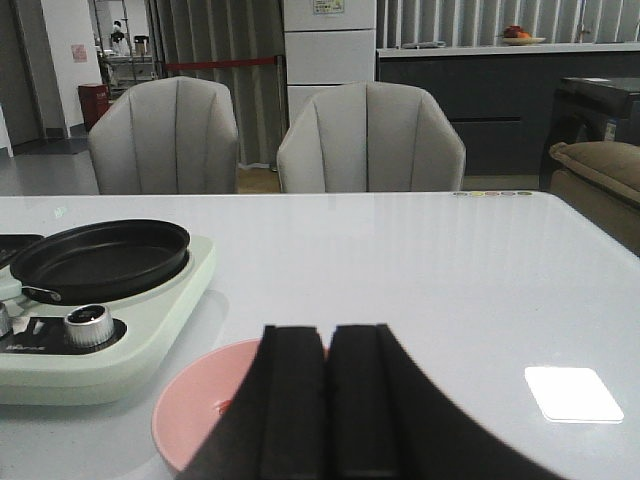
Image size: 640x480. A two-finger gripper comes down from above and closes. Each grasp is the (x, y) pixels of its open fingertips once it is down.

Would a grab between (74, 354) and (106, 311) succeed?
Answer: Yes

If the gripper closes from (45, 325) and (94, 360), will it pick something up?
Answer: No

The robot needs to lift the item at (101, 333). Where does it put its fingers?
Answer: [[50, 342], [128, 322]]

